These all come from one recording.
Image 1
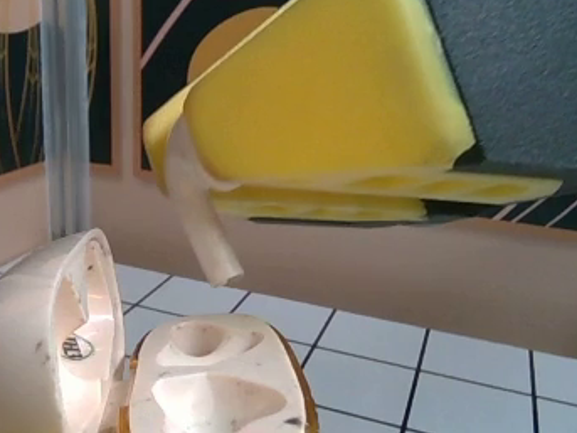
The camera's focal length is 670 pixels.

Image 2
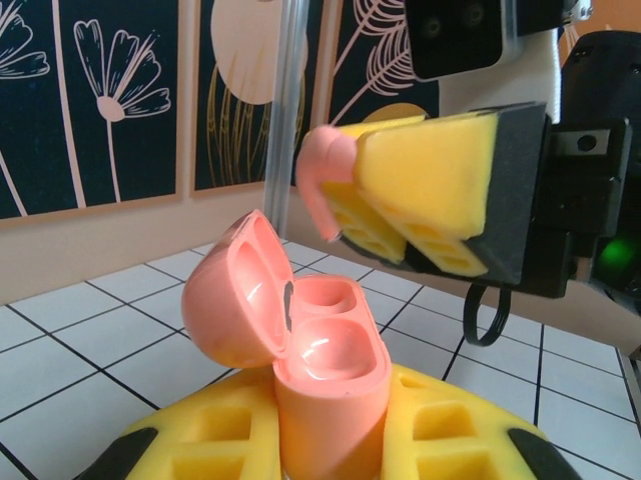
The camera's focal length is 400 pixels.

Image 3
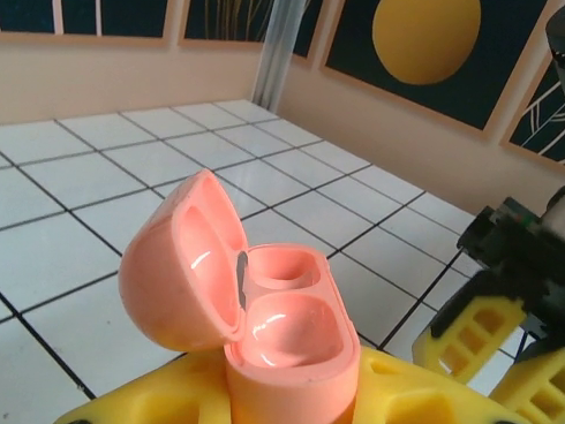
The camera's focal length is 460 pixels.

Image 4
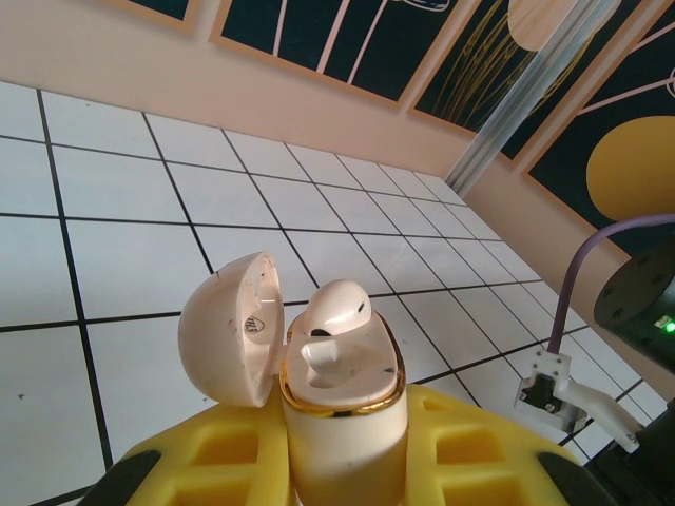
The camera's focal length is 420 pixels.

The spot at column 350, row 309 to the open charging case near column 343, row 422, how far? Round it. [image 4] approximately 3 cm
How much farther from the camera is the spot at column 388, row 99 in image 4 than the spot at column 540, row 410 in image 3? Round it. 47 cm
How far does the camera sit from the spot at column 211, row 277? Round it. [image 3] approximately 8 cm
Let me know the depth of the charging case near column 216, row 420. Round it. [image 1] approximately 8 cm
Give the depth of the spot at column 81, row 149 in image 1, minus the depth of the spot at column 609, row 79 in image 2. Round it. 66 cm
